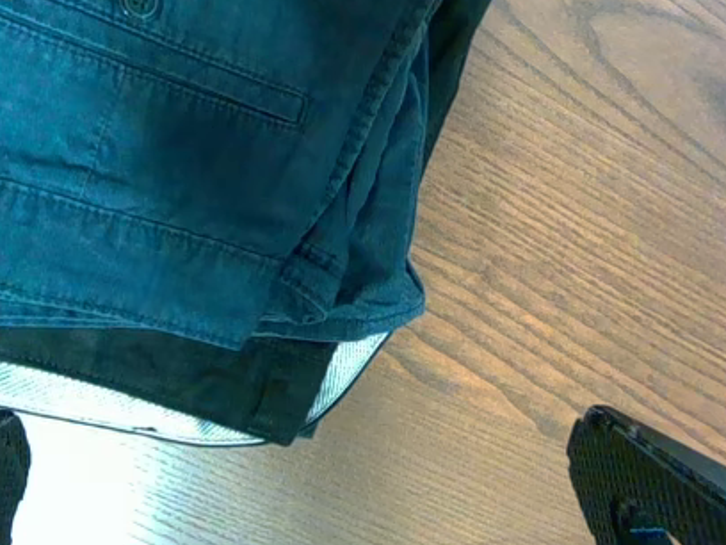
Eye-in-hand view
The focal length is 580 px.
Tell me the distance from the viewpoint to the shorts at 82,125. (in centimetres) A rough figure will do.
21

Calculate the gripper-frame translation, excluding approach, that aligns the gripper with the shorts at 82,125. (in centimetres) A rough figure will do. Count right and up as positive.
-8, 2

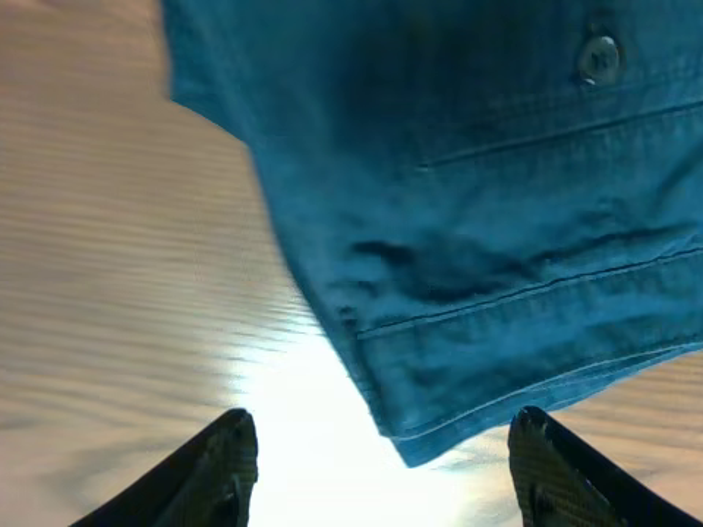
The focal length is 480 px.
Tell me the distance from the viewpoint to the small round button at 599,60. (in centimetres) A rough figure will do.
18

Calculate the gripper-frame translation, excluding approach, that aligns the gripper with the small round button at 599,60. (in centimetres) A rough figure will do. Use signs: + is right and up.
8, 6

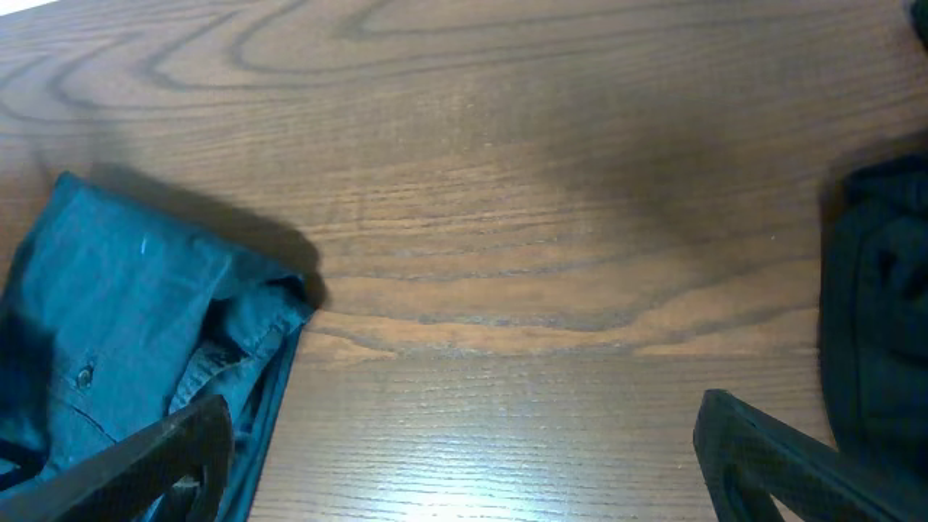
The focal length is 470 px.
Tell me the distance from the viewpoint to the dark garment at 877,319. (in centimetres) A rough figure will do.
22

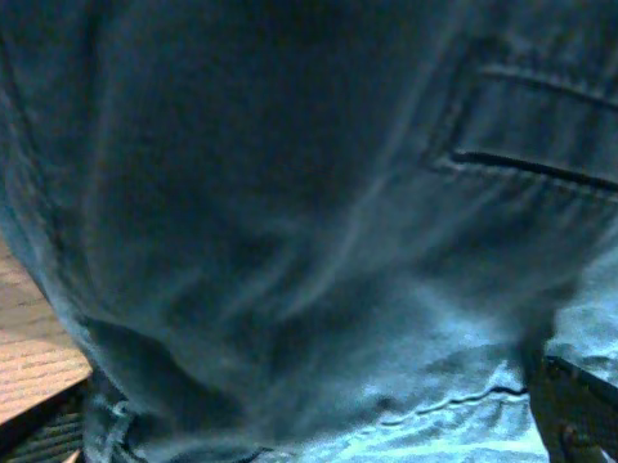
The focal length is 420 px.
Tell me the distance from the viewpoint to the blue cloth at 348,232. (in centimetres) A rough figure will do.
8

